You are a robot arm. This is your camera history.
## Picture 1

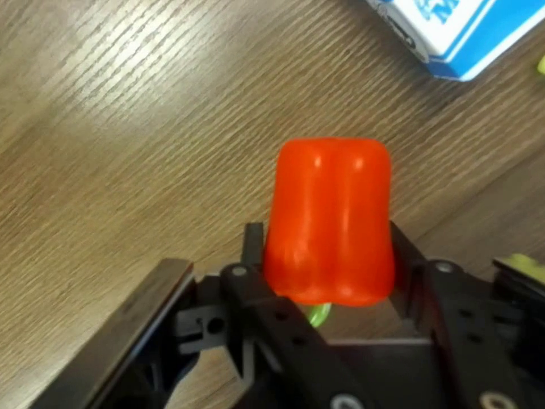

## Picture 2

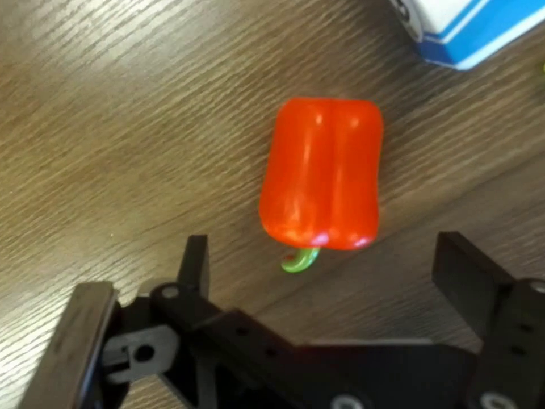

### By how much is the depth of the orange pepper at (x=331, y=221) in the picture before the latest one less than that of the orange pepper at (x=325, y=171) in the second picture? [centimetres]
2.7 cm.

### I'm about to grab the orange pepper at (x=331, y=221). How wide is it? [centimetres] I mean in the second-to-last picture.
4.2 cm.

